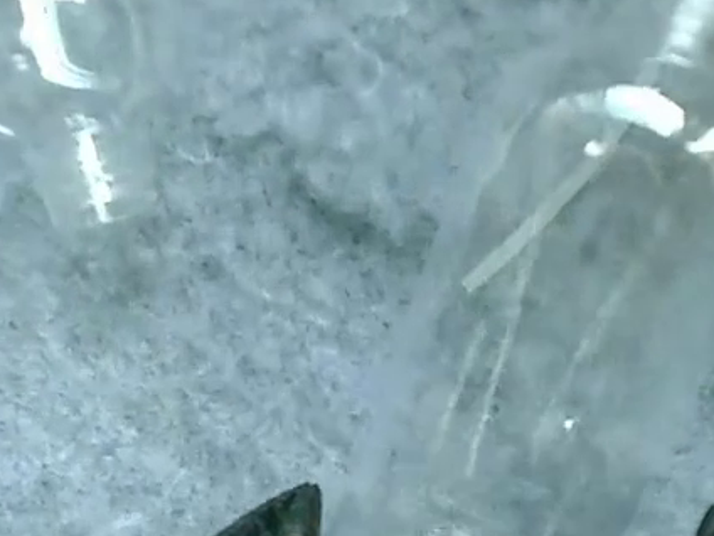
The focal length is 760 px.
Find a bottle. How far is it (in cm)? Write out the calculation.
Pixel: (566, 326)
Edge pixels: (428, 267), (699, 389)
Size in the image = sqrt((699 - 428)**2 + (389 - 267)**2) = 297 px
Physical size ~ 4.9 cm
Distance from the camera = focal length * physical size / size in the image = 760 * 4.9 / 297 = 12.5 cm
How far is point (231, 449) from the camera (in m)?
0.15
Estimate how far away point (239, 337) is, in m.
0.14
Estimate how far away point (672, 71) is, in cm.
11.9
